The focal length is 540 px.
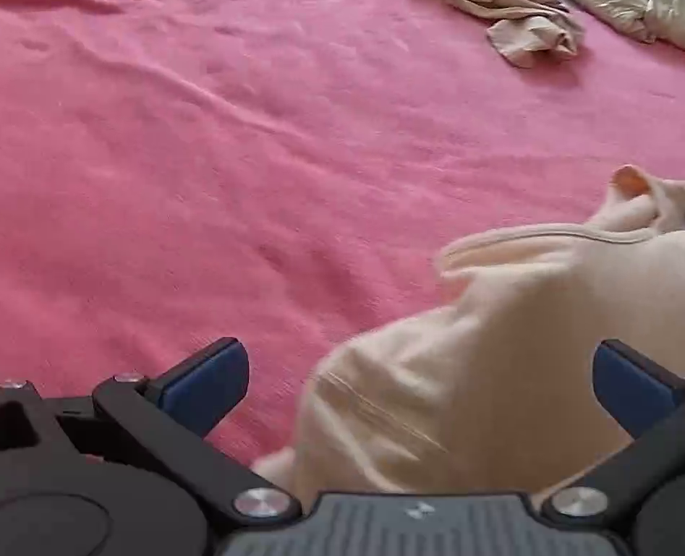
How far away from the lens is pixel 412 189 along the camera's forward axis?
309 millimetres

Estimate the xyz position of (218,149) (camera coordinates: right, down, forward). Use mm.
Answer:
(-73, -73, 303)

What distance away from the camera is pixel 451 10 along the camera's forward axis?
0.503m

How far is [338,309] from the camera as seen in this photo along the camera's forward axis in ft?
0.805

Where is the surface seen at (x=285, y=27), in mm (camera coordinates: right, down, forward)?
(-53, -207, 420)

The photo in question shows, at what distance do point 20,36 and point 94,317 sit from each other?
27.5cm

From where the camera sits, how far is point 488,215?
304mm

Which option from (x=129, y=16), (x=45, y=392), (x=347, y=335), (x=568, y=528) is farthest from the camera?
(x=129, y=16)

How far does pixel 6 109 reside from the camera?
0.288m

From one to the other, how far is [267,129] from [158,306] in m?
0.144

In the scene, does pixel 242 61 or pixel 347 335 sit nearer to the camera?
pixel 347 335

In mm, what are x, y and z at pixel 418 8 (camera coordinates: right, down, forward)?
(71, -270, 492)

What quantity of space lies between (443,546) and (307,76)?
14.34 inches

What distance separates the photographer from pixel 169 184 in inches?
10.93

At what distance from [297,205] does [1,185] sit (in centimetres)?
16.9

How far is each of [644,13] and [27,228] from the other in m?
0.754

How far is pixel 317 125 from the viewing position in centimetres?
33.5

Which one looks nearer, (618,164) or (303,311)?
(303,311)

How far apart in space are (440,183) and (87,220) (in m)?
0.201

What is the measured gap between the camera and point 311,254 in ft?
0.863

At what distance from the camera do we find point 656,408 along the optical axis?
92 mm

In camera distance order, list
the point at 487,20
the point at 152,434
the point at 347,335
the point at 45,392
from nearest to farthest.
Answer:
the point at 152,434 → the point at 45,392 → the point at 347,335 → the point at 487,20
